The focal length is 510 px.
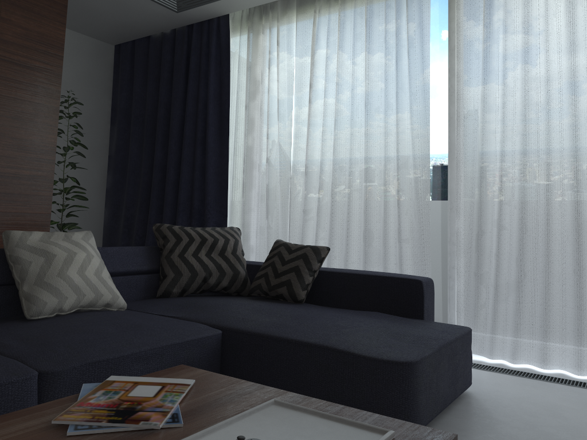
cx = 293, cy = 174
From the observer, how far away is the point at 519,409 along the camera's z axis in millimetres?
2172

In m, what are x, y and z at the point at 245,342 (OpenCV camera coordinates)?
(-0.21, 0.72, 2.18)

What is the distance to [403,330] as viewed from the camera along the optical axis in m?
2.23

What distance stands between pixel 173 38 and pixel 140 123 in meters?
0.87

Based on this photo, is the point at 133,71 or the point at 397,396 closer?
the point at 397,396

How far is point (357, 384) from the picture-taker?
1867mm

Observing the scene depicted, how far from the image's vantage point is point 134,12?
4.38 meters

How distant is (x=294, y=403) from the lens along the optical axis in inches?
46.9

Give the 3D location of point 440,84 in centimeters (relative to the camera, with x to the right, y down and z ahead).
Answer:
(100, -62, 346)

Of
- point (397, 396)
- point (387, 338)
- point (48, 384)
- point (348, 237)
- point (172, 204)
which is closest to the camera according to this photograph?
point (48, 384)

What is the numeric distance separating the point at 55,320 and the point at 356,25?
2.78 m

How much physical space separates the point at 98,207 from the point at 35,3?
2158 millimetres

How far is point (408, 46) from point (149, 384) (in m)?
2.86

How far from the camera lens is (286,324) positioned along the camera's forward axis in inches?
88.2

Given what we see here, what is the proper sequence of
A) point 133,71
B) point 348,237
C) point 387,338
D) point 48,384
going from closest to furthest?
1. point 48,384
2. point 387,338
3. point 348,237
4. point 133,71

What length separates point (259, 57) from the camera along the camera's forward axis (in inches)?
169

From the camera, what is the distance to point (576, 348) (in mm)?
2705

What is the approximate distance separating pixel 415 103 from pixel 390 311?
4.77ft

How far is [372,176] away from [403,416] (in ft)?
6.44

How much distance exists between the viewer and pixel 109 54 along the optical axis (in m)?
5.20

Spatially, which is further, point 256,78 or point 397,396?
point 256,78

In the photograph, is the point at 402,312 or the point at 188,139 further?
the point at 188,139

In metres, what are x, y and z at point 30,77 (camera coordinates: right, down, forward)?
(-1.79, -0.66, 3.44)
